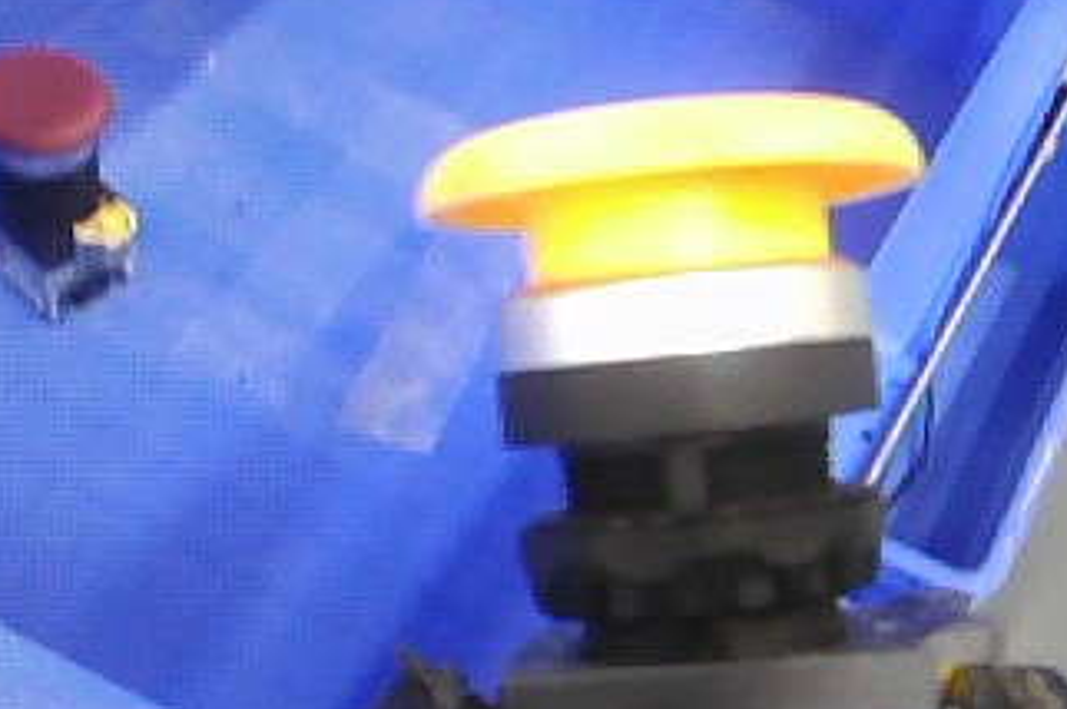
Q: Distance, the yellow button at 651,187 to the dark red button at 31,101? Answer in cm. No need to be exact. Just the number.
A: 38
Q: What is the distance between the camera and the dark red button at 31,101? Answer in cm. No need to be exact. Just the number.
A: 44
